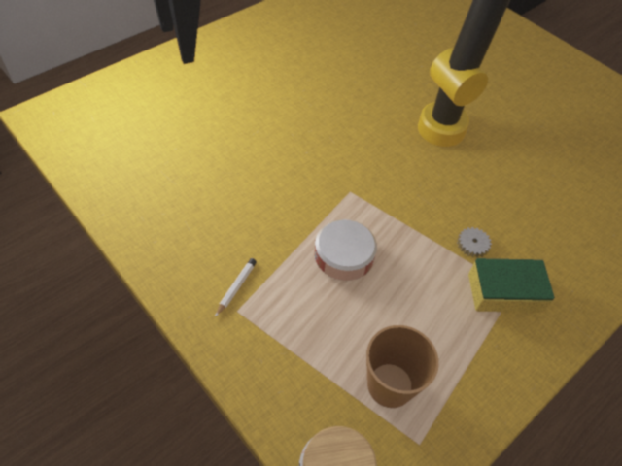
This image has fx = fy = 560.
Operator: i need the depth for the can located at column 345, row 249
A: 36.8 cm B: 17.8 cm C: 75.9 cm
Robot: C
Operator: How far away from the viewer does the point at column 547, row 87 sit?
A: 103.7 cm B: 48.1 cm
Robot: A
Operator: How far does the camera sit from the sponge located at column 510, row 285?
A: 18.5 cm B: 73.3 cm C: 36.8 cm
Robot: B
Operator: How much farther away does the point at column 455, row 99 sit than the point at column 490, row 285?
A: 19.4 cm B: 11.5 cm C: 32.6 cm
Robot: B
Operator: Along the camera's optical axis, how much farther is the gear located at column 473, row 243 than the cup located at column 399, row 365?
A: 6.7 cm B: 2.4 cm C: 4.0 cm D: 11.2 cm
Robot: D
